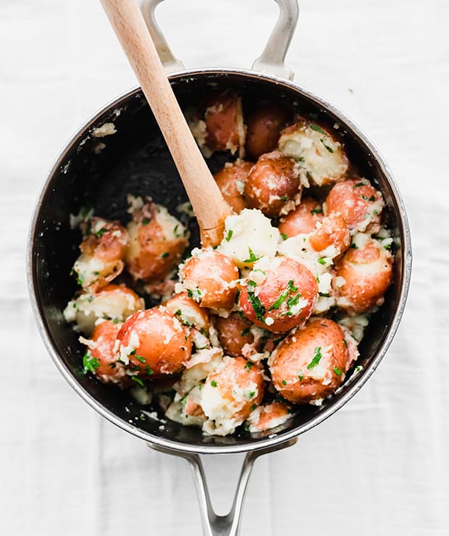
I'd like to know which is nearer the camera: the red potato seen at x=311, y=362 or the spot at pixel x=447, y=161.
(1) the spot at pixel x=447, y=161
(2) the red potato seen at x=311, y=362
(2)
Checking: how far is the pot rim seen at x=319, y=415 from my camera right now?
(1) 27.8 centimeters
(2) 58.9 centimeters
(2)
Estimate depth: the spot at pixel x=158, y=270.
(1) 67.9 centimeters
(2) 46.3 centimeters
(1)
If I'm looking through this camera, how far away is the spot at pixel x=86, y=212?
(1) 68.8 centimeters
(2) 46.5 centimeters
(1)
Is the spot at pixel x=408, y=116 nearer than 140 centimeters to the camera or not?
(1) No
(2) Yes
(2)
